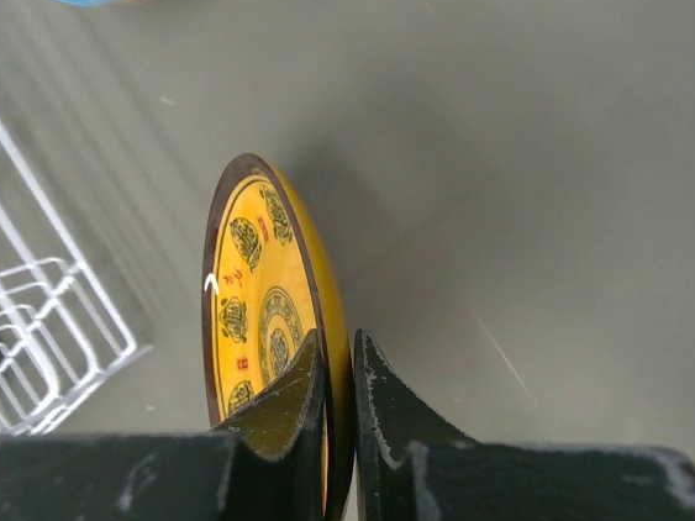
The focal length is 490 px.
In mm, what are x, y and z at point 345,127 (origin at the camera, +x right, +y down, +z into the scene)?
(-1, -62, 227)

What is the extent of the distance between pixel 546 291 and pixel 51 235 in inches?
13.10

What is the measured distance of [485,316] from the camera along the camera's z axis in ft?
0.70

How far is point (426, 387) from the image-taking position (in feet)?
0.77

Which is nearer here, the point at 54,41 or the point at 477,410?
the point at 477,410

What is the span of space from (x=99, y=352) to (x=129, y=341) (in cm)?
4.0

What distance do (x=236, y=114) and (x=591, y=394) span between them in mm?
215

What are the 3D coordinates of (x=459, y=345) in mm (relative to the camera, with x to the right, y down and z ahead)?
(52, 39, 221)

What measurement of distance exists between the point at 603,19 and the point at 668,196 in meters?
0.07

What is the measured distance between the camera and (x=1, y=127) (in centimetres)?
34.8

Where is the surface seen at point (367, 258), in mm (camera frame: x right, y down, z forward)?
(10, -1, 235)

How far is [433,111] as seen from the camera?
8.13 inches

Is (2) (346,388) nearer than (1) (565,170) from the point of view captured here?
Yes

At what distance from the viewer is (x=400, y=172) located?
219mm

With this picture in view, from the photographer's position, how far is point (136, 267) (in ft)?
1.03

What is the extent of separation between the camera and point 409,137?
0.21 m

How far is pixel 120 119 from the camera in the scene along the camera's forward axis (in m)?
0.29

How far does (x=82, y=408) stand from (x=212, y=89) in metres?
0.27

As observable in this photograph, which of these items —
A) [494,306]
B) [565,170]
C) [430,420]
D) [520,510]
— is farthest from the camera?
[494,306]

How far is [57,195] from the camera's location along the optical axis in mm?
337

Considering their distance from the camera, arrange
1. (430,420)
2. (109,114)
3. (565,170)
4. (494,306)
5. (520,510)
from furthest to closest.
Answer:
(109,114), (494,306), (565,170), (430,420), (520,510)

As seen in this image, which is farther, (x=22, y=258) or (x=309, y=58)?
(x=22, y=258)

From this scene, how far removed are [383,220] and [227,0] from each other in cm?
13.6
